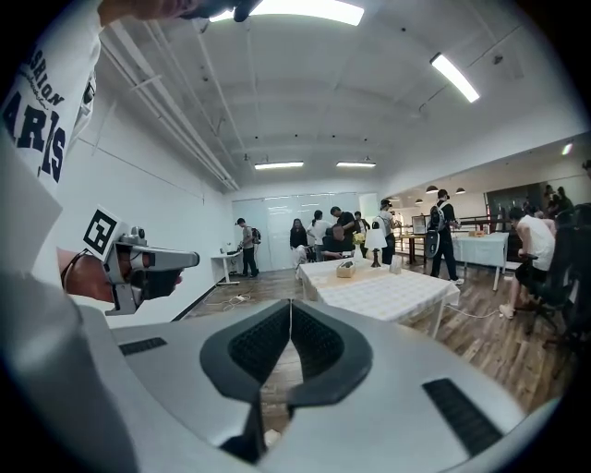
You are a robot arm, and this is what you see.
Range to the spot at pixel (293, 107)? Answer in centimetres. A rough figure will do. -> 236 centimetres
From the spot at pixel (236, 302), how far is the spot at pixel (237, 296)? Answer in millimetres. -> 253 millimetres
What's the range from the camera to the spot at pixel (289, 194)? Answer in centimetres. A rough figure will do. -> 450 centimetres
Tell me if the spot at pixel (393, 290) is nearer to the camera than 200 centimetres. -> yes
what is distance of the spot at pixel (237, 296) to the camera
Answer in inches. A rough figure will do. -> 100 inches
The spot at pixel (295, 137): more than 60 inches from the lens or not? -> yes
